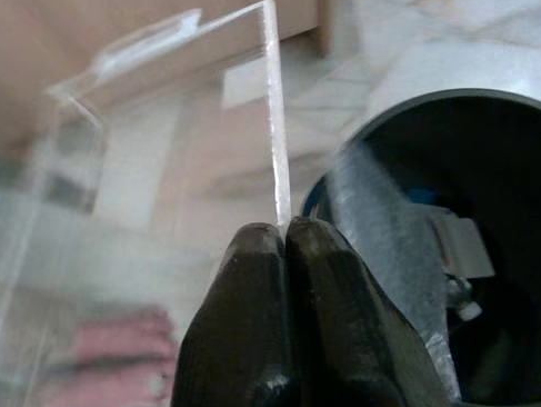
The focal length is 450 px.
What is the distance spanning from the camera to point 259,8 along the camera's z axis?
0.504ft

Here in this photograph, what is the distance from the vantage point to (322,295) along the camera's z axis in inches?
2.61

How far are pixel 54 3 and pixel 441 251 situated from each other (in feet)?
1.593

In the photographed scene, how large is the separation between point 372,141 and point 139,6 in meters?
0.309

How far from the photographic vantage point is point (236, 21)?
160mm

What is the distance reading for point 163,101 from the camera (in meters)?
0.178

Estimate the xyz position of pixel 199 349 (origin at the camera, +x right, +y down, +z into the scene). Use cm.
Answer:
(-1.0, 2.0, 6.1)

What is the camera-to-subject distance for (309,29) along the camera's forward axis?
0.798 m

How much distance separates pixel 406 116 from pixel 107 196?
329 mm

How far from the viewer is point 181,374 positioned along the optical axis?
60 mm

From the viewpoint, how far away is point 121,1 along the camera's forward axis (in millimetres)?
498

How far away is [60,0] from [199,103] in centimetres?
39.7

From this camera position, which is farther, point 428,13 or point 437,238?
point 428,13

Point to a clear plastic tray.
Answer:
(157, 148)

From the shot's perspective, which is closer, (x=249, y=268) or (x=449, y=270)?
(x=249, y=268)

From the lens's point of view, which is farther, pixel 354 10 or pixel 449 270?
pixel 354 10

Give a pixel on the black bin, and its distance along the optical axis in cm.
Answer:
(468,260), 52.2 cm

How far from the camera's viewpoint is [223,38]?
0.537ft

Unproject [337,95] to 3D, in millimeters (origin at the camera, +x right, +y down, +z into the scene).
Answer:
(114, -187, 787)
